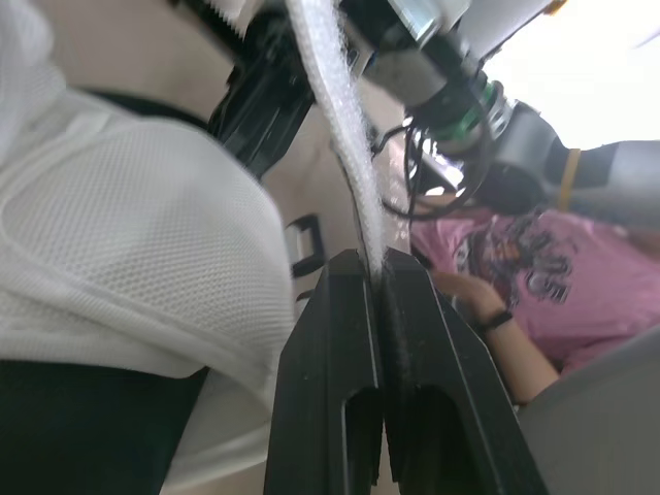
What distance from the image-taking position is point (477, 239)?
896 mm

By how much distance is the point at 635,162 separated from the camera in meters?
0.285

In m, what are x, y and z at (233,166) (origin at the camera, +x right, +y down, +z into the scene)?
(-0.033, -0.027, 0.137)

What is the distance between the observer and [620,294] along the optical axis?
774 millimetres

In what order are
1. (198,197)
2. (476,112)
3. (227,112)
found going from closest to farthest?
1. (198,197)
2. (227,112)
3. (476,112)

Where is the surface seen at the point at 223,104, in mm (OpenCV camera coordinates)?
(-47, -61, 175)

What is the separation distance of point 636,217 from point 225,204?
30.6cm

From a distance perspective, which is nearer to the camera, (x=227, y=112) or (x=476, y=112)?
(x=227, y=112)

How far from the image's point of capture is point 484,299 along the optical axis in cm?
72.8

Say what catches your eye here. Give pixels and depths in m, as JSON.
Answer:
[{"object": "pink shirt", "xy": [515, 269], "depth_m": 0.839}]

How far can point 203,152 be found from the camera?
129mm

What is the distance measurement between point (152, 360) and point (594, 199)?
1.046 feet

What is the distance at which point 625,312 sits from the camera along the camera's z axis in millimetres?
767

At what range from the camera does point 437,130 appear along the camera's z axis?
0.301m

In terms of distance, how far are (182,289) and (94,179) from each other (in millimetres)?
34

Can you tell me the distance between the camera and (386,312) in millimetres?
70

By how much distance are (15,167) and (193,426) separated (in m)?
0.073

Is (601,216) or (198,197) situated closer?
(198,197)
